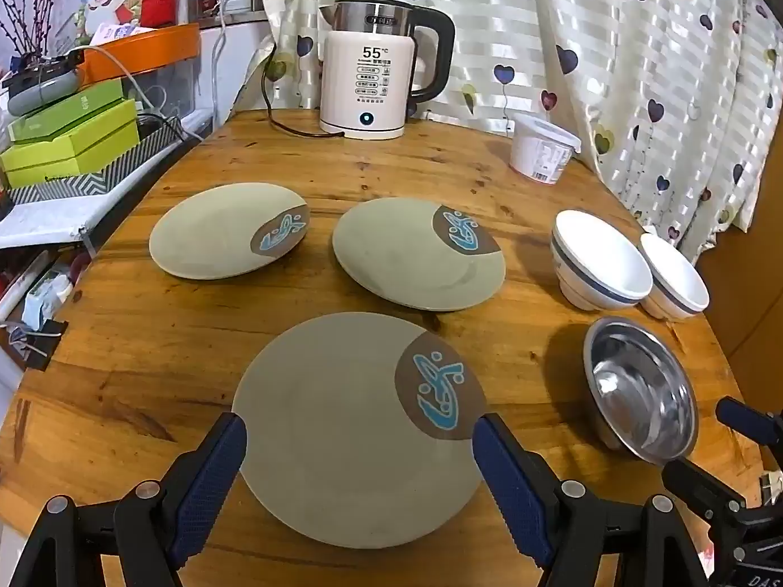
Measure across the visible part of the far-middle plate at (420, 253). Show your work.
Real size ≈ 14.9 cm
Edges: (334, 230), (504, 276)
Size in the image = √((504 - 334)² + (276 - 230)²) = 176 px
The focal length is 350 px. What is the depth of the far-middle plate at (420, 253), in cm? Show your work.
Depth = focal length × real size / size in the image = 350 × 14.9 / 176 = 29.6 cm
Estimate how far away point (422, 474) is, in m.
0.177
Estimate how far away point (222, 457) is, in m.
0.087
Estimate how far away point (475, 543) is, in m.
0.156
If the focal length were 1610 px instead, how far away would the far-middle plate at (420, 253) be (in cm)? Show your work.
Depth = focal length × real size / size in the image = 1610 × 14.9 / 176 = 136.3 cm
